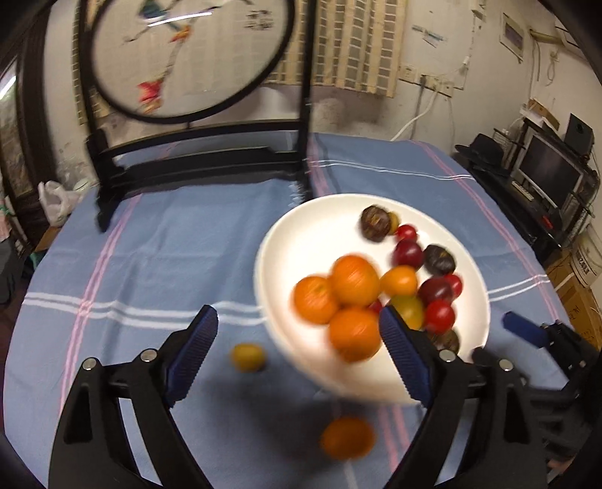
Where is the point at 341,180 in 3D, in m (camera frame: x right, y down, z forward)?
(0.078, -0.118, 0.390)

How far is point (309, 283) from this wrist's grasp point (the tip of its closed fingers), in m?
0.059

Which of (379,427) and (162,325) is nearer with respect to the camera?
(379,427)

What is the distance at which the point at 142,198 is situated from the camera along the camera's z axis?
1.059ft

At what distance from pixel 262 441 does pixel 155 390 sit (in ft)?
0.425

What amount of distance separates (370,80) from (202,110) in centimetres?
75.5

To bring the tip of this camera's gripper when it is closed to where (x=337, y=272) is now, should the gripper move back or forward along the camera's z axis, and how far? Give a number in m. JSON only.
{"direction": "forward", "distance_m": 0.039}

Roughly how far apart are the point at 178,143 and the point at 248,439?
1.921 ft

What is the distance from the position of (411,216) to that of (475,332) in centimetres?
17.5

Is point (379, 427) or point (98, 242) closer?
point (379, 427)

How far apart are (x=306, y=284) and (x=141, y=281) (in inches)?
7.37

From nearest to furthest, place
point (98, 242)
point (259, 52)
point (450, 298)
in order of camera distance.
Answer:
1. point (450, 298)
2. point (259, 52)
3. point (98, 242)

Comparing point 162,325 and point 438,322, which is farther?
point 162,325

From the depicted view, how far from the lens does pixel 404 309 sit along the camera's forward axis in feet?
0.571

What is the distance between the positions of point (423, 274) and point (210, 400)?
0.848ft

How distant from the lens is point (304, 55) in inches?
9.01

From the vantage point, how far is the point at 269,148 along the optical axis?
328 millimetres

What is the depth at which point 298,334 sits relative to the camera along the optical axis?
0.183 metres

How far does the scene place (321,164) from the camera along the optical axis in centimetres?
42.4

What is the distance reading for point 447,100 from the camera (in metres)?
0.823

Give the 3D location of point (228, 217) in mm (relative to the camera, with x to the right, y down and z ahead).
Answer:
(-93, -41, 304)

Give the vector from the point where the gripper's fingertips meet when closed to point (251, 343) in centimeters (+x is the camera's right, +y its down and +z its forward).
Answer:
(-3.6, 4.2, 4.1)

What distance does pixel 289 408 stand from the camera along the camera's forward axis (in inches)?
5.92

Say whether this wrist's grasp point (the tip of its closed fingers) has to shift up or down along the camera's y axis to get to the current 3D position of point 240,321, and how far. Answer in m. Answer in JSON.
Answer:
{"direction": "down", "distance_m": 0.032}

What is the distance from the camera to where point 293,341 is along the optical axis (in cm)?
16.8

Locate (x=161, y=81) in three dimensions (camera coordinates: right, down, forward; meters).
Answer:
(-0.184, -0.224, 0.211)

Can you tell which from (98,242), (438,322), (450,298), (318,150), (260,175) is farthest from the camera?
(318,150)
